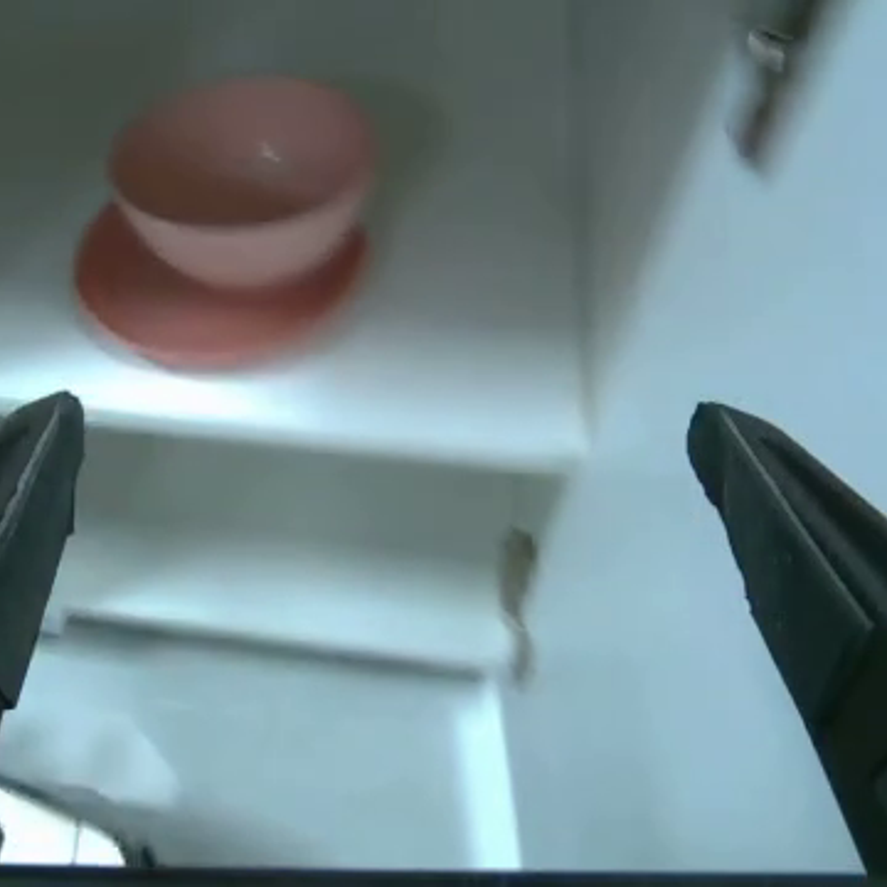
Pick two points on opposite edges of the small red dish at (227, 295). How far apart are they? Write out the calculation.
Real size: about 16.1 cm
Edges: (76, 280), (338, 306)
Apparent size = sqrt((338 - 76)^2 + (306 - 280)^2) = 263 px
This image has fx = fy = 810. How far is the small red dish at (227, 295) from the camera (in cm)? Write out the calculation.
Distance from the camera = focal length * real size / apparent size = 810 * 16.1 / 263 = 49.6 cm
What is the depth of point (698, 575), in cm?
27.5
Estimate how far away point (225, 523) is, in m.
0.739
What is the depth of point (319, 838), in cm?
70.4
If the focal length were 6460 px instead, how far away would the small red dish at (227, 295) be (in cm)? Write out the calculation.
Distance from the camera = focal length * real size / apparent size = 6460 * 16.1 / 263 = 395.5 cm
